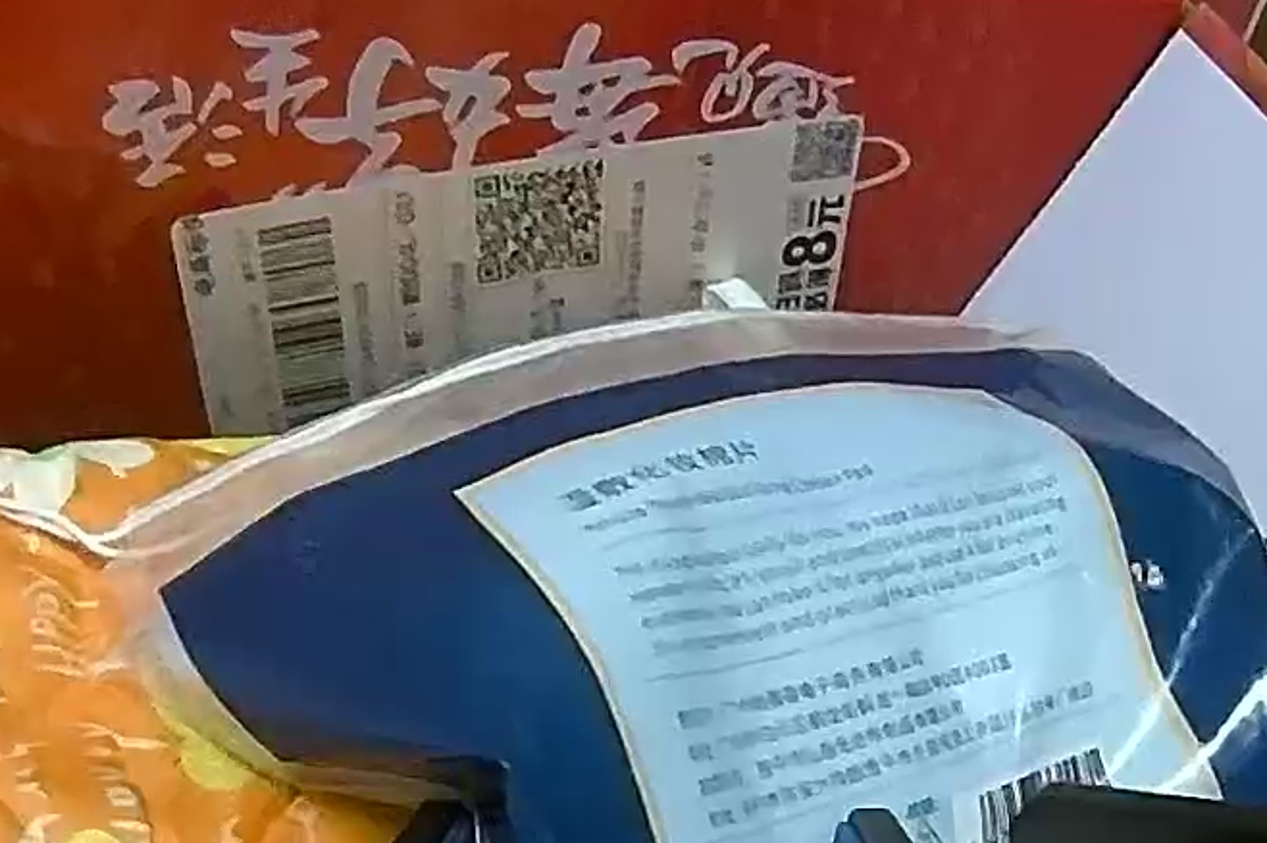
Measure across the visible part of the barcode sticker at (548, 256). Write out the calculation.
True size ≈ 12.8 cm
Opposite edges: (191, 332), (850, 193)
Apparent size = sqrt((850 - 191)^2 + (332 - 193)^2) = 673 px
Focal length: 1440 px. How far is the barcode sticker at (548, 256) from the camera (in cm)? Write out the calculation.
Depth = focal length * true size / apparent size = 1440 * 12.8 / 673 = 27.4 cm
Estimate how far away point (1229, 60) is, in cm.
26.1
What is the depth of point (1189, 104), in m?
0.267
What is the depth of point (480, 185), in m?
0.246
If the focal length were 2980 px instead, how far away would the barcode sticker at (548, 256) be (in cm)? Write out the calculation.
Depth = focal length * true size / apparent size = 2980 * 12.8 / 673 = 56.7 cm
